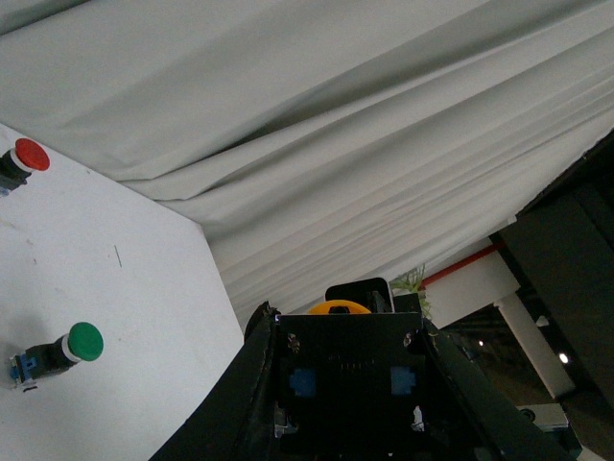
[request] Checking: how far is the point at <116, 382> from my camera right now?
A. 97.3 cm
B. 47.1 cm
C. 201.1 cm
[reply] B.
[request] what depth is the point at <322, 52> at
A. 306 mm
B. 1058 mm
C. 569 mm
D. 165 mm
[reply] C.
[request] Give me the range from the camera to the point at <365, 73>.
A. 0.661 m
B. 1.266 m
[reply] A.
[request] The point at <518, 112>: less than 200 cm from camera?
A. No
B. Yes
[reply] B.
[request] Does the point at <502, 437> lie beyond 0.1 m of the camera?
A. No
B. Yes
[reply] A.
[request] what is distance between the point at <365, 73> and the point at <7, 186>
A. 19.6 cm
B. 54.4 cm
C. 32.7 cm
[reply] B.
